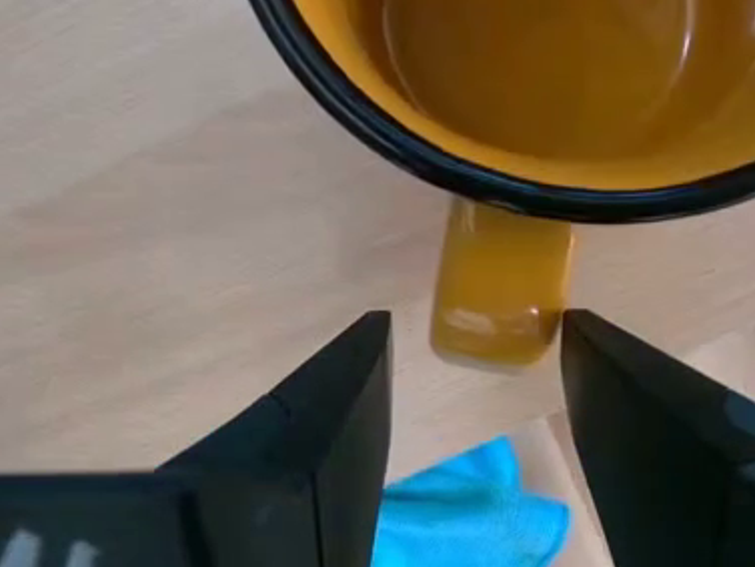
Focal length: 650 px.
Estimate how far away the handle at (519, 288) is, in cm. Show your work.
Actual size ≈ 2.2 cm
Opposite edges: (439, 276), (564, 295)
Size in the image = √((564 - 439)² + (295 - 276)²) = 126 px
Distance = focal length · actual size / size in the image = 650 · 2.2 / 126 = 11.3 cm
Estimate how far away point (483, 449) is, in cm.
32.1
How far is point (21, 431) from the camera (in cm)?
19.6
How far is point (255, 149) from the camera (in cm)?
19.2
